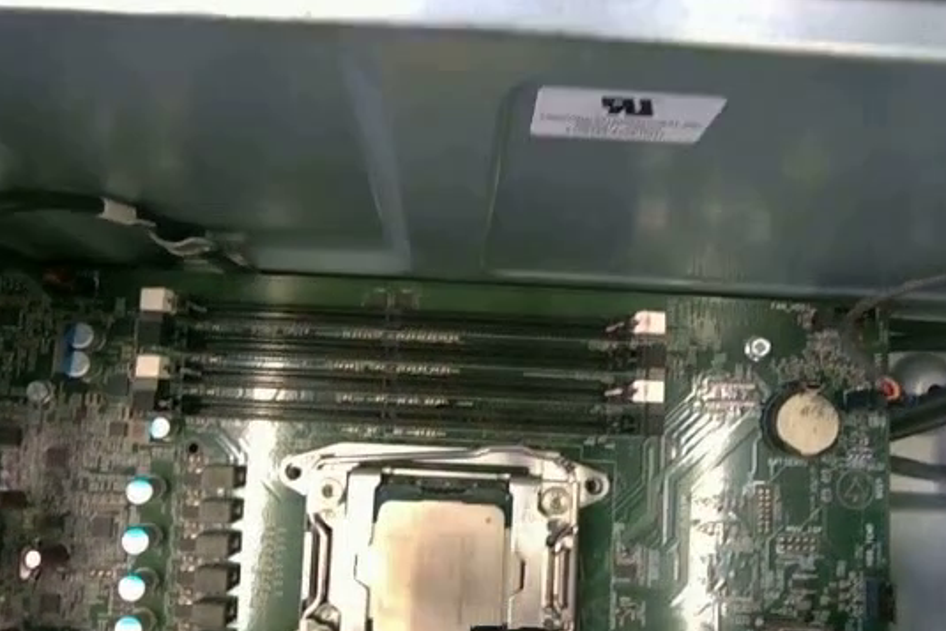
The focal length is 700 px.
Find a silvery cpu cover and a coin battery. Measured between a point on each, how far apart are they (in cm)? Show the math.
Silvery cpu cover: pixel (434, 471), depth ≈ 21.5 cm
Coin battery: pixel (803, 421), depth ≈ 21.8 cm
Offset in the image plane ≈ 11.6 cm
Depth offset = 21.8 - 21.5 = 0.3 cm
Total distance = √(offset in the image plane² + depth offset²) = √(11.6² + 0.3²) = 11.6 cm
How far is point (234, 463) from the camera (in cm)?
21.4
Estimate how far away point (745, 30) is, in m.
0.08
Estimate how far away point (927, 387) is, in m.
0.24
